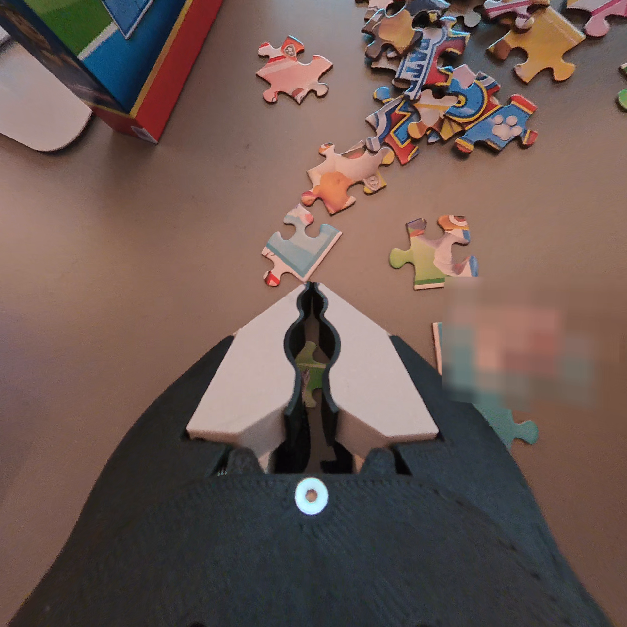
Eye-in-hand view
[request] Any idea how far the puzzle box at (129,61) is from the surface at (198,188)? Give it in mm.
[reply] 68 millimetres
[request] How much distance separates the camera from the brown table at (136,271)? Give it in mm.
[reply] 172 millimetres
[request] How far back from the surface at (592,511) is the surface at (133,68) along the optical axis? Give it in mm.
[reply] 21 millimetres
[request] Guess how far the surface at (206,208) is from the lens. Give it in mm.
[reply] 170 millimetres
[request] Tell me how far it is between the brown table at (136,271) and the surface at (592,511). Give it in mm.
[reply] 282 millimetres
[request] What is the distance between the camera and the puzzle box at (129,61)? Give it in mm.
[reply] 144 millimetres
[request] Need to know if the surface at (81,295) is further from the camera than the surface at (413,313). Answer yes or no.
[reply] yes
